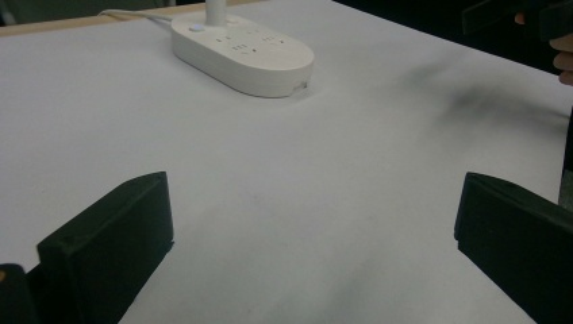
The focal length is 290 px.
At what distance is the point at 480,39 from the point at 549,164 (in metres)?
0.402

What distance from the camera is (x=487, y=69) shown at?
1.409 feet

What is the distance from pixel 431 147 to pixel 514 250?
0.221 m

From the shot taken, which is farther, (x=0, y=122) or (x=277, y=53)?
(x=277, y=53)

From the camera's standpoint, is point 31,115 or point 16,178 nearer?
point 16,178

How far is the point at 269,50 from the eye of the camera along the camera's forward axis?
0.974ft

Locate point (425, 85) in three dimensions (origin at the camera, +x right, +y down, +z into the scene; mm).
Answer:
(169, -94, 357)

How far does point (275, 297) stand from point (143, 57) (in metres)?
0.287

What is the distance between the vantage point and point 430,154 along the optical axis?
25.5 centimetres

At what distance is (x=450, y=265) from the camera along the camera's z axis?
0.573 feet

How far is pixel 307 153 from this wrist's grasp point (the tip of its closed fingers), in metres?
0.121

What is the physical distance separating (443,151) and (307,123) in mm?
125

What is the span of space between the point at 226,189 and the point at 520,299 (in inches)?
6.30

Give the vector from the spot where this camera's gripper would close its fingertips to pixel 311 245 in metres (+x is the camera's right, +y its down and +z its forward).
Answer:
(0.005, 0.041, 0.059)

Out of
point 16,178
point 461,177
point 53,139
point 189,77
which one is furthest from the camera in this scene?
point 189,77

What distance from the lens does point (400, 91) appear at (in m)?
0.338

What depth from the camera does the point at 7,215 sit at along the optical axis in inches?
6.25

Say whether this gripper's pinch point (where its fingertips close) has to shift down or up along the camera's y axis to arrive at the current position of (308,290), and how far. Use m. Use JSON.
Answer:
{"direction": "down", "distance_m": 0.059}

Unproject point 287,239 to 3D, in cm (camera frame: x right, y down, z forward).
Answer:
(0.0, 4.5, 17.2)

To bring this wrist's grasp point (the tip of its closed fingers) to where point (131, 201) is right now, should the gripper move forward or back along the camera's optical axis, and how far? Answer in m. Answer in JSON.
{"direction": "back", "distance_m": 0.041}

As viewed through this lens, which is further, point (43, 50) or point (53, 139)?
point (43, 50)

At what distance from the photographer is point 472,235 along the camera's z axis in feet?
0.233

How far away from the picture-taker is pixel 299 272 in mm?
158

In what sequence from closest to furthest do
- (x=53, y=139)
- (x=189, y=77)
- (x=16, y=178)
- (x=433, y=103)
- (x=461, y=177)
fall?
(x=16, y=178) < (x=53, y=139) < (x=461, y=177) < (x=189, y=77) < (x=433, y=103)

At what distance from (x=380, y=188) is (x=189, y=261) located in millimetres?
139

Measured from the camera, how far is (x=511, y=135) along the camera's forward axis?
0.983 feet

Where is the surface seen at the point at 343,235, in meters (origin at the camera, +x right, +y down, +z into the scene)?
(0.035, 0.045, 0.180)
